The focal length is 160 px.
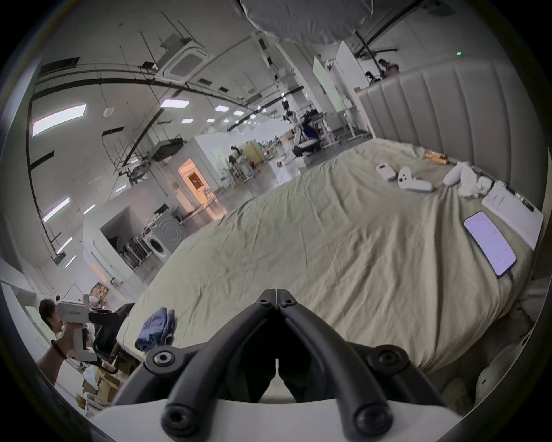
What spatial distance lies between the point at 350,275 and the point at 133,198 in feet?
28.545

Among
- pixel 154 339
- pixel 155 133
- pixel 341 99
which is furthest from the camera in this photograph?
pixel 155 133

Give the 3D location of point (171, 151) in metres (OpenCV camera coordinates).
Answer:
(-4.858, -3.232, 6.090)

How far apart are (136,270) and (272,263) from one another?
26.247 feet

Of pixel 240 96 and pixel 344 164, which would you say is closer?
pixel 344 164

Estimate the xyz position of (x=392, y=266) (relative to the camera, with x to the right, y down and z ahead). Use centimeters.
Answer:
(23.4, 9.1, 26.7)

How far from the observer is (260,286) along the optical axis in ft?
1.407

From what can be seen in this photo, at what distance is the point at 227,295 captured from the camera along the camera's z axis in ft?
1.517

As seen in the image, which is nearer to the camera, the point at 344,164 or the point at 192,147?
the point at 344,164

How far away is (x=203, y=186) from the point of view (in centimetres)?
736.1

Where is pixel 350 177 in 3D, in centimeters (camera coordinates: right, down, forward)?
(33.3, -19.7, 66.4)

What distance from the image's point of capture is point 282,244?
1.782 ft

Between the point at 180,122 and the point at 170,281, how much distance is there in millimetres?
8379

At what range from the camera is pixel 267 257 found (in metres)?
0.528

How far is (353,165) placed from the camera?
2.443ft

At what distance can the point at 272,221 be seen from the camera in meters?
0.729

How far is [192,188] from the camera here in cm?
725.1

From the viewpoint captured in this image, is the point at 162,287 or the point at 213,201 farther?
the point at 213,201

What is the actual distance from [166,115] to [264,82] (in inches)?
189.78

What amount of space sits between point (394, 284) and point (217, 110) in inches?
334.60

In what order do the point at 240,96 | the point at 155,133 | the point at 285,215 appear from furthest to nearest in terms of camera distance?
the point at 240,96, the point at 155,133, the point at 285,215

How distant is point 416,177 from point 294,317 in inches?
21.85

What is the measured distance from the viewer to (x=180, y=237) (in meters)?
2.778
